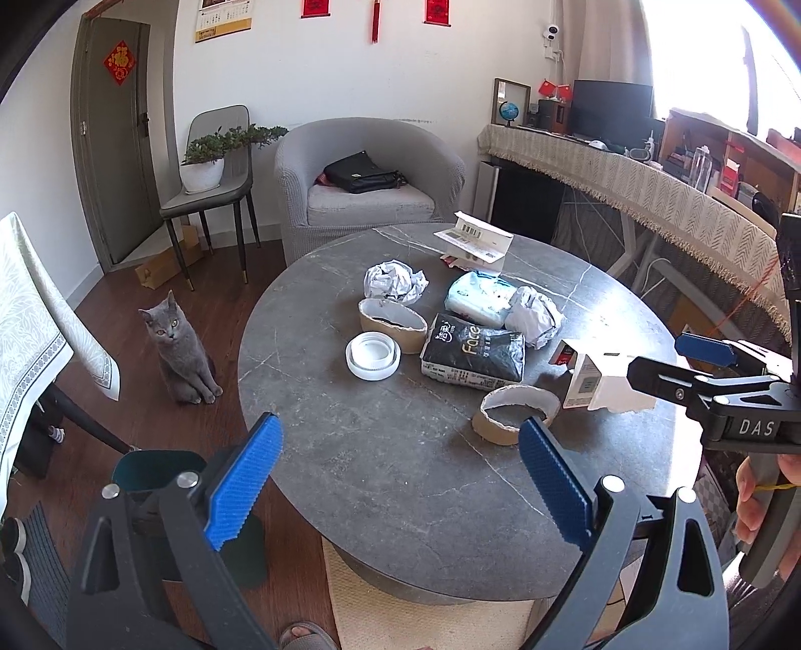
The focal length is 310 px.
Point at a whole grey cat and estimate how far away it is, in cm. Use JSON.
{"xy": [187, 369], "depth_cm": 67.9}
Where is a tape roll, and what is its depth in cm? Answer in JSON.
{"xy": [407, 328], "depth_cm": 25.6}
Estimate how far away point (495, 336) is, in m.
0.226
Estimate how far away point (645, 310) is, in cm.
31.7
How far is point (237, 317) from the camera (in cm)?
108.5
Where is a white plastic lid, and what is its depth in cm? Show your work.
Pixel: (371, 355)
Edge pixels: (346, 356), (400, 356)
Apparent span = 400 - 346 = 54 px
Actual span: about 4.0 cm
Depth = focal length * actual span / apparent span = 310 * 4.0 / 54 = 23.0 cm
